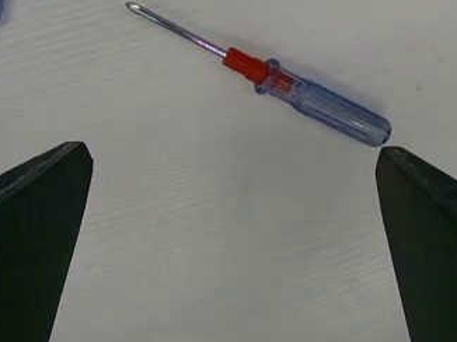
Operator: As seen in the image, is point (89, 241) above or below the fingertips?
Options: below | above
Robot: below
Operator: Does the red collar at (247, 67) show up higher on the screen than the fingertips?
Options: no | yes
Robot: yes
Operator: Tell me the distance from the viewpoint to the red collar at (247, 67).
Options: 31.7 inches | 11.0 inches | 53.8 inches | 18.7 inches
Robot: 11.0 inches
